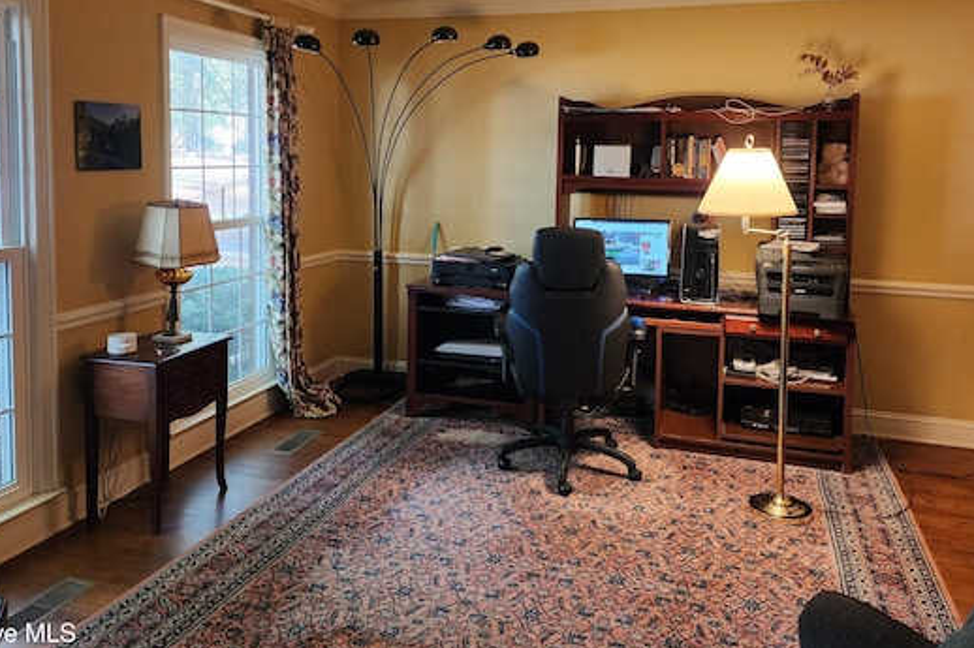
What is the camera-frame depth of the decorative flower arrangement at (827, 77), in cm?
380.9
